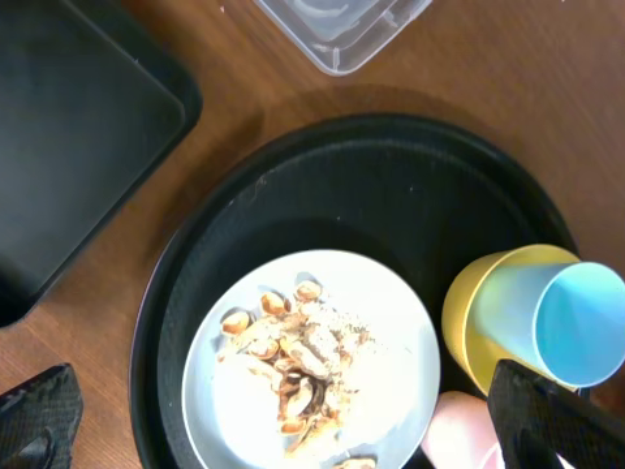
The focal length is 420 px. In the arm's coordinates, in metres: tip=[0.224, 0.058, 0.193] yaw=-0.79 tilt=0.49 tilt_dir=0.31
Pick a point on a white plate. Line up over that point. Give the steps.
White plate: pixel (233, 438)
Going straight down, the gripper lands at: (218, 276)
Error right in the picture ≈ 0.011 m
Error up in the picture ≈ -0.115 m
Picture right, in the arm's axes = (cos(yaw), sin(yaw)) = (cos(-0.79), sin(-0.79)) = (0.704, -0.710)
Picture up, in the arm's axes = (-sin(yaw), cos(yaw)) = (0.710, 0.704)
Move = error right × picture right + error up × picture up = 0.011 × (0.704, -0.710) + (-0.115) × (0.710, 0.704) = (-0.074, -0.089) m
Target = tip + move = (0.224, 0.058) + (-0.074, -0.089) = (0.150, -0.031) m
Length of the move = √((-0.074)² + (-0.089)²) = 0.116 m
Lined up already (within 0.02 m)? 0.116 ≥ 0.02, so no
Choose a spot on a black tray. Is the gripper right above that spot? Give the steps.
Black tray: pixel (389, 188)
Going straight down, the gripper lands at: (218, 276)
Error right in the picture ≈ 0.127 m
Error up in the picture ≈ 0.064 m
Picture right, in the arm's axes = (cos(yaw), sin(yaw)) = (cos(-0.79), sin(-0.79)) = (0.704, -0.710)
Picture up, in the arm's axes = (-sin(yaw), cos(yaw)) = (0.710, 0.704)
Move = error right × picture right + error up × picture up = 0.127 × (0.704, -0.710) + 0.064 × (0.710, 0.704) = (0.135, -0.045) m
Target = tip + move = (0.224, 0.058) + (0.135, -0.045) = (0.359, 0.013) m
Length of the move = √(0.135² + (-0.045)²) = 0.142 m
Lined up (within 0.02 m)? 0.142 ≥ 0.02, so no
